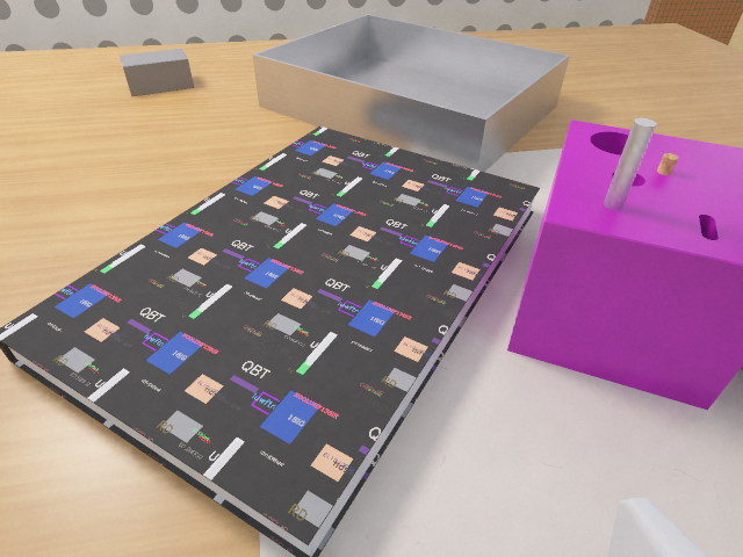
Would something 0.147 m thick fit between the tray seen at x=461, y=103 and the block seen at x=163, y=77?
no
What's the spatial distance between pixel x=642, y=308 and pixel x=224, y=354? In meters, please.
0.152
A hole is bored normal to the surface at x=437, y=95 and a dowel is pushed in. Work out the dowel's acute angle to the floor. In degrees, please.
90
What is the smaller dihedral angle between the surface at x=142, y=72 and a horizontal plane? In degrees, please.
90
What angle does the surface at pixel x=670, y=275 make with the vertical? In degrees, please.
0
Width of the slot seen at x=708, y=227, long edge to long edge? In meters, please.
0.005
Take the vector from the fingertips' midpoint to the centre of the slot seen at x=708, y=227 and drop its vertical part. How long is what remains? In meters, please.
0.163
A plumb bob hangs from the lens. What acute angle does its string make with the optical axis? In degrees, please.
49
